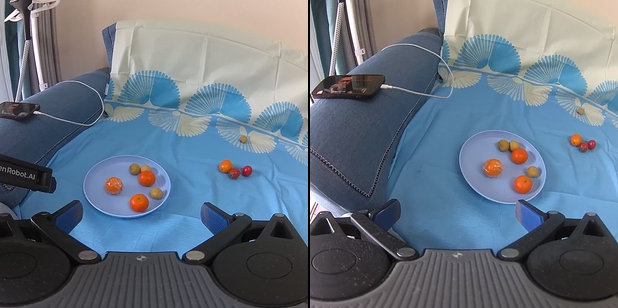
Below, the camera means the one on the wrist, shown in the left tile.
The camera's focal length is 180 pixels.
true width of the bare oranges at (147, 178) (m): 0.040
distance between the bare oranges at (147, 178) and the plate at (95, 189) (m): 0.120
